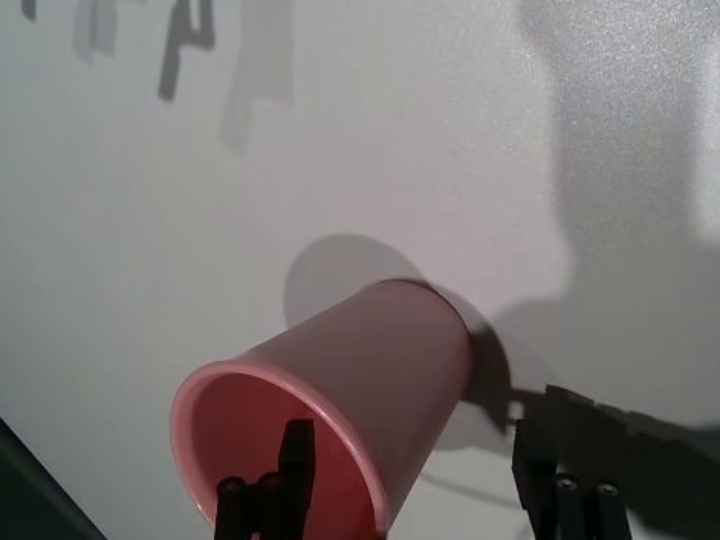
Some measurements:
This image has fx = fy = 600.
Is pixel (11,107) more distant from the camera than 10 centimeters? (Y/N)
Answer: Y
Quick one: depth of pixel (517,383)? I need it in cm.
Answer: 20.3 centimeters
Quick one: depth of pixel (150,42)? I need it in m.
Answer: 0.238 meters
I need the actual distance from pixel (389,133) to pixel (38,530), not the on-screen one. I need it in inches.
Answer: 34.4 inches
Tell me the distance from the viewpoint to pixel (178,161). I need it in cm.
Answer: 25.1 centimeters
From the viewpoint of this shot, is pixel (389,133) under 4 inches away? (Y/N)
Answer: N
